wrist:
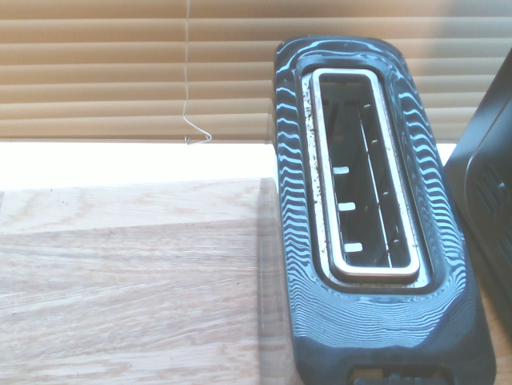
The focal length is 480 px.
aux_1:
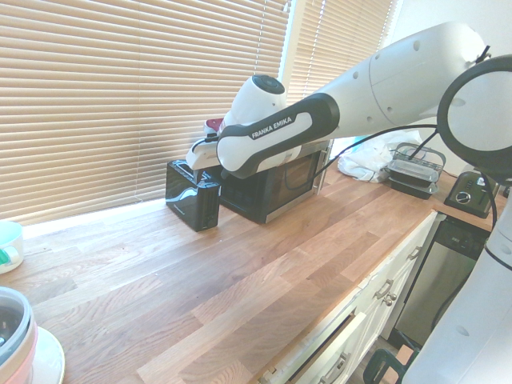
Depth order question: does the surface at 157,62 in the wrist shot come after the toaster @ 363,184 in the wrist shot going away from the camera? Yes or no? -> Yes
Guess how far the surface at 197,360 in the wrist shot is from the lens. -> About 0.319 m.
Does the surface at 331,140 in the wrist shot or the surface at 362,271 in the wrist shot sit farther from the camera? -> The surface at 331,140 in the wrist shot lies farther out.
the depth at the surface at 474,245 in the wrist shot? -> Estimated at 0.359 m.
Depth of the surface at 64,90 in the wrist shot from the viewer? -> The surface at 64,90 in the wrist shot sits about 0.411 m away.
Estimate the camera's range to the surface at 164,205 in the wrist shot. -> Its depth is about 0.388 m.
